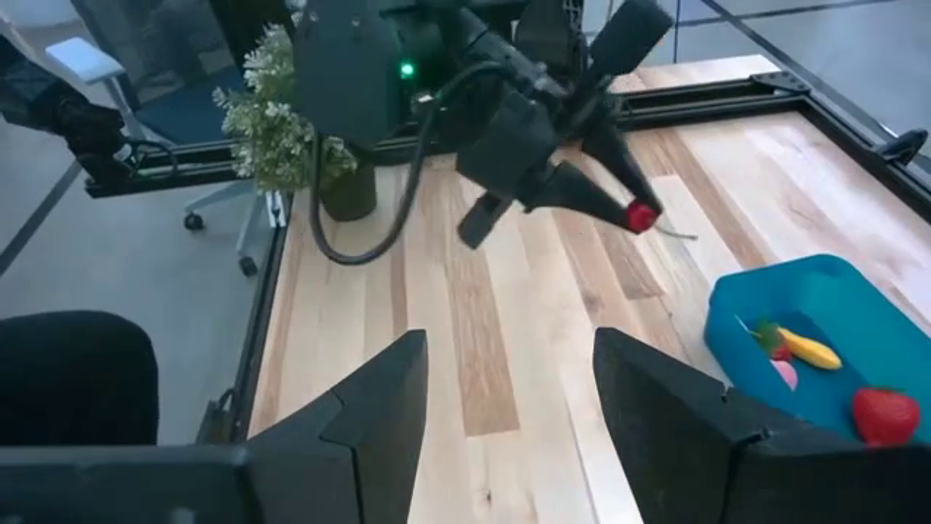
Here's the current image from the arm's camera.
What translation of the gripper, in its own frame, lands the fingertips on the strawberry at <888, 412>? right by 12.1 in, then down by 6.8 in, then forward by 7.7 in
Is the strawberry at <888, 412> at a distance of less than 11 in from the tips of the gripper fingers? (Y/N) N
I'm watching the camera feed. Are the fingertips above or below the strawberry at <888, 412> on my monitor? above
